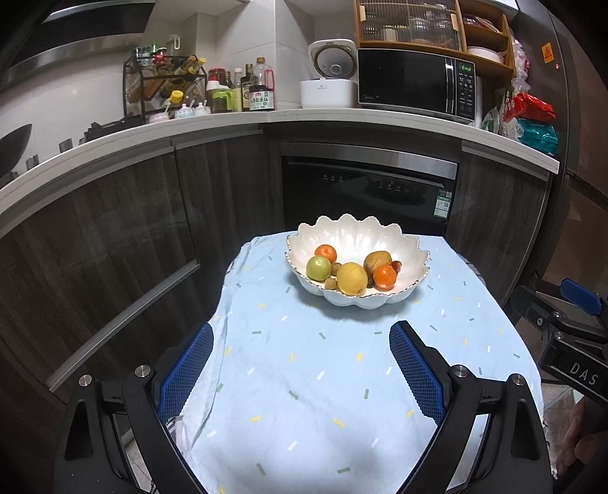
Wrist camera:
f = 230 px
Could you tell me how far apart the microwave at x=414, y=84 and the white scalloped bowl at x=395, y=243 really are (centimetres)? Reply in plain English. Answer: The distance separating the microwave at x=414, y=84 and the white scalloped bowl at x=395, y=243 is roughly 60.3 centimetres.
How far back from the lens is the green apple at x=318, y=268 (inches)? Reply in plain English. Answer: The z-distance from the camera to the green apple at x=318, y=268 is 16.9 inches.
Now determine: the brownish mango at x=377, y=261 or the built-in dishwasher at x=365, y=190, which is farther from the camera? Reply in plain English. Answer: Comparing the built-in dishwasher at x=365, y=190 and the brownish mango at x=377, y=261, the more distant object is the built-in dishwasher.
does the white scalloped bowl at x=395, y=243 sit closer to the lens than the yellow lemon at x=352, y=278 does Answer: no
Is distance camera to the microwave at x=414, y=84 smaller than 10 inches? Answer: no
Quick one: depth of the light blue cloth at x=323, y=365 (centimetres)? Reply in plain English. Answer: The light blue cloth at x=323, y=365 lies at roughly 30.1 centimetres from the camera.
